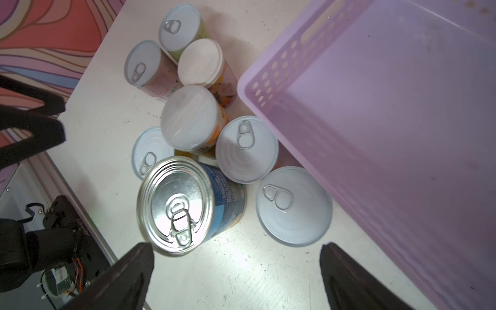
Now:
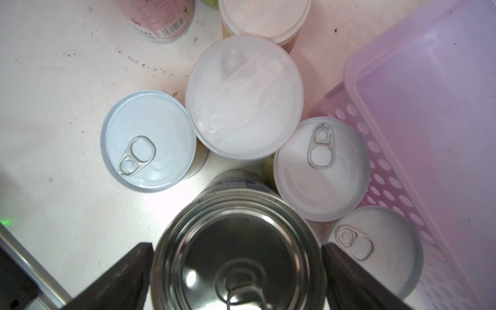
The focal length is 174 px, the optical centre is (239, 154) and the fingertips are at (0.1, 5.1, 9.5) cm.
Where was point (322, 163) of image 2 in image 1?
[246, 145]
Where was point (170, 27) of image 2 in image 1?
[170, 92]
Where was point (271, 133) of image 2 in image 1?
[201, 130]
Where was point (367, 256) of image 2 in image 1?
[288, 206]
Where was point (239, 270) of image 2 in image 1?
[176, 200]
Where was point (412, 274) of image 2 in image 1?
[327, 213]
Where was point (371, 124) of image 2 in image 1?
[259, 114]
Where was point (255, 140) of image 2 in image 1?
[193, 136]
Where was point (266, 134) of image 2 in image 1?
[198, 131]
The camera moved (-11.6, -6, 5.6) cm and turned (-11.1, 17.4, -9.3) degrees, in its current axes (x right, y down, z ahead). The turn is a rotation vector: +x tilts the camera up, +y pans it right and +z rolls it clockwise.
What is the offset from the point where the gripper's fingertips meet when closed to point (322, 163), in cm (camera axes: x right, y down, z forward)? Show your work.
Same point in image 1: (246, 145)
Lens distortion: small
Without the rotation = (246, 145) rotated by (11.1, -17.4, 9.3) degrees = (196, 106)
Shift in x = 196 - 322 = -126 px
Pixels from centre = 196 - 239 = -43 px
Depth = (focal length * move right - pixels from centre * move ahead) / shift = (174 * (-11.6) - (-43) * 5.6) / (-126) = (-2018.4 - (-240.8)) / (-126) = -1777.6 / (-126) = 14.1 cm
Right of the camera = (x - centre x) * depth / focal length = (322 - 239) * 14.1 / 174 = 6.7 cm
Down from the camera = (y - centre y) * depth / focal length = (163 - 154) * 14.1 / 174 = 0.7 cm
From the fingertips = (right, down, depth) - fingertips = (6.7, 0.7, 14.1) - (0.1, 5.1, 9.5) = (6.6, -4.4, 4.6) cm
Would closing now pinch that exact spot? no
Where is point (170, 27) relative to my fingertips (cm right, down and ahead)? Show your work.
Same point in image 1: (170, 92)
Lens distortion: small
Without the rotation = (170, 92) rotated by (11.1, -17.4, 9.3) degrees = (104, 13)
Shift in x = 104 - 170 = -66 px
Pixels from centre = 104 - 239 = -135 px
Depth = (focal length * move right - pixels from centre * move ahead) / shift = (174 * (-11.6) - (-135) * 5.6) / (-66) = (-2018.4 - (-756)) / (-66) = -1262.4 / (-66) = 19.1 cm
Right of the camera ~ -7.6 cm
Down from the camera ~ -13.0 cm
From the fingertips = (right, down, depth) - fingertips = (-7.6, -13.0, 19.1) - (0.1, 5.1, 9.5) = (-7.7, -18.1, 9.6) cm
Would closing now pinch that exact spot? no
